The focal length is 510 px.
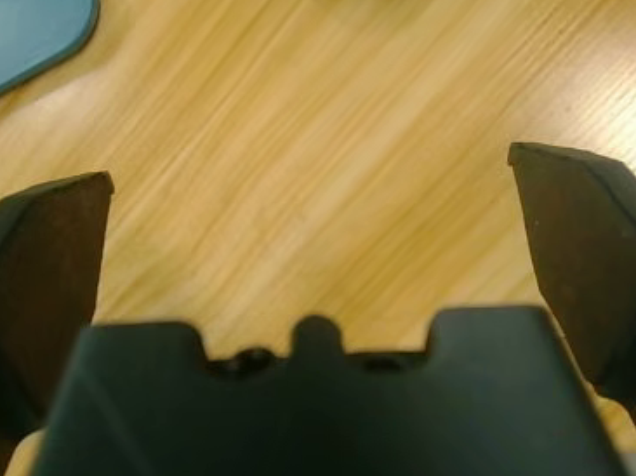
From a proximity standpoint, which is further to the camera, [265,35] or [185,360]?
[265,35]

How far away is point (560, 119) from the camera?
25.7cm

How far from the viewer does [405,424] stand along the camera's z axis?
49 millimetres

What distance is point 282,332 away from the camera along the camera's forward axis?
0.961ft

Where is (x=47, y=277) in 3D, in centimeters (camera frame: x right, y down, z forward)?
(-4.8, 0.7, 9.3)

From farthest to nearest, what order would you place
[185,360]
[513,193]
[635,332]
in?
[513,193]
[635,332]
[185,360]

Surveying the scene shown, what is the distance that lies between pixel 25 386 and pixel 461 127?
23.6 centimetres

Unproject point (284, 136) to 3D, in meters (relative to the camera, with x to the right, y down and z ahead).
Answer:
(-0.019, -0.058, 0.291)

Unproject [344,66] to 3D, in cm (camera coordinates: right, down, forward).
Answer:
(1.5, -9.5, 28.2)

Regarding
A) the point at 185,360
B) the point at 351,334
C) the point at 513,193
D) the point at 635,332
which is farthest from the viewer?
the point at 351,334

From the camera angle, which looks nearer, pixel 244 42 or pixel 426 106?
pixel 426 106

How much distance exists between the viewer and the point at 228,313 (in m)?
0.300

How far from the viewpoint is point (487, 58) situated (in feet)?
0.867

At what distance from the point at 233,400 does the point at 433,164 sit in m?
0.238

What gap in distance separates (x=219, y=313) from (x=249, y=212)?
61 mm

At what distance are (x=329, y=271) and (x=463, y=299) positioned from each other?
0.072 meters

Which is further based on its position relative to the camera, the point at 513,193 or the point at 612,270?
the point at 513,193

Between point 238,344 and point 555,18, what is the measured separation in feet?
0.798

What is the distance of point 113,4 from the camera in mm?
315

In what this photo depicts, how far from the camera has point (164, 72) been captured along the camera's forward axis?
0.308 m

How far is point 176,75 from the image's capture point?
0.306 m

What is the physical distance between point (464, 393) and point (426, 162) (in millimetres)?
233

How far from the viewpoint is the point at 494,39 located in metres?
0.264
